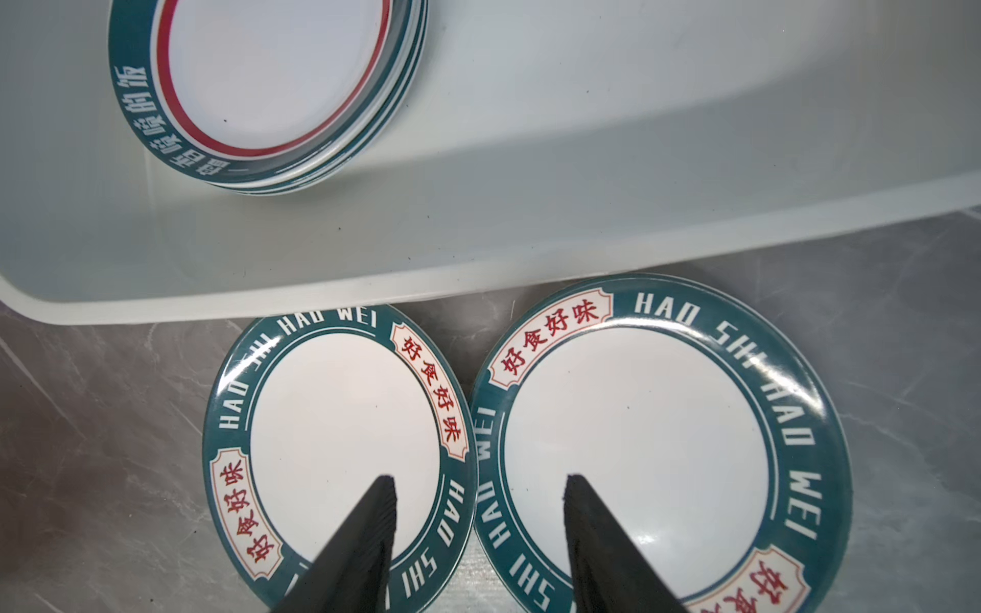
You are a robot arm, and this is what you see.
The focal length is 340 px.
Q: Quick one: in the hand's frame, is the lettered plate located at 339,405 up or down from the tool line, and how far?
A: It's 7.0 cm down.
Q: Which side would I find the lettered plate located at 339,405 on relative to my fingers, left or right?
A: Easy: left.
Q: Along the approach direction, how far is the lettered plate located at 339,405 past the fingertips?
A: 10.7 cm ahead.
